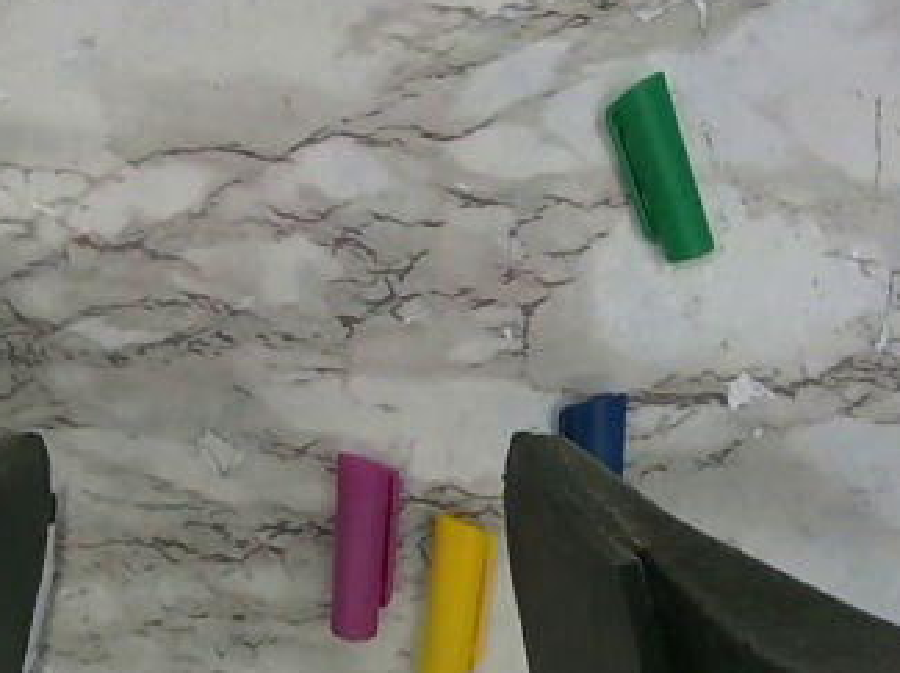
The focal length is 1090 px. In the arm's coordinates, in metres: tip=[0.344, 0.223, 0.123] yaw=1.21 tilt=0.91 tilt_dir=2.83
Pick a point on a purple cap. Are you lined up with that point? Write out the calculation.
Purple cap: pixel (361, 544)
Spot straight below the gripper: (314, 414)
Offset right in the picture ≈ 0.011 m
Offset up in the picture ≈ -0.029 m
Picture right, in the arm's axes = (cos(yaw), sin(yaw)) = (cos(1.21), sin(1.21)) = (0.353, 0.936)
Picture up, in the arm's axes = (-sin(yaw), cos(yaw)) = (-0.936, 0.353)
Move = offset right × picture right + offset up × picture up = 0.011 × (0.353, 0.936) + (-0.029) × (-0.936, 0.353) = (0.031, 0.000) m
Goal = tip + move = (0.344, 0.223) + (0.031, 0.000) = (0.375, 0.223) m
Distance to move = √(0.031² + 0.000²) = 0.031 m
Lined up (within 0.02 m)? 0.031 ≥ 0.02, so no
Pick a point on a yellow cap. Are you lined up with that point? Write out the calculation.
Yellow cap: pixel (455, 605)
Spot straight below the gripper: (314, 414)
Offset right in the picture ≈ 0.032 m
Offset up in the picture ≈ -0.043 m
Picture right, in the arm's axes = (cos(yaw), sin(yaw)) = (cos(1.21), sin(1.21)) = (0.353, 0.936)
Picture up, in the arm's axes = (-sin(yaw), cos(yaw)) = (-0.936, 0.353)
Move = offset right × picture right + offset up × picture up = 0.032 × (0.353, 0.936) + (-0.043) × (-0.936, 0.353) = (0.052, 0.015) m
Goal = tip + move = (0.344, 0.223) + (0.052, 0.015) = (0.396, 0.238) m
Distance to move = √(0.052² + 0.015²) = 0.054 m
Lined up (within 0.02 m)? 0.054 ≥ 0.02, so no
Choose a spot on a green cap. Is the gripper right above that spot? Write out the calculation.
Green cap: pixel (657, 167)
Spot straight below the gripper: (314, 414)
Offset right in the picture ≈ 0.077 m
Offset up in the picture ≈ 0.055 m
Picture right, in the arm's axes = (cos(yaw), sin(yaw)) = (cos(1.21), sin(1.21)) = (0.353, 0.936)
Picture up, in the arm's axes = (-sin(yaw), cos(yaw)) = (-0.936, 0.353)
Move = offset right × picture right + offset up × picture up = 0.077 × (0.353, 0.936) + 0.055 × (-0.936, 0.353) = (-0.024, 0.091) m
Goal = tip + move = (0.344, 0.223) + (-0.024, 0.091) = (0.320, 0.314) m
Distance to move = √((-0.024)² + 0.091²) = 0.094 m
Lined up (within 0.02 m)? 0.094 ≥ 0.02, so no
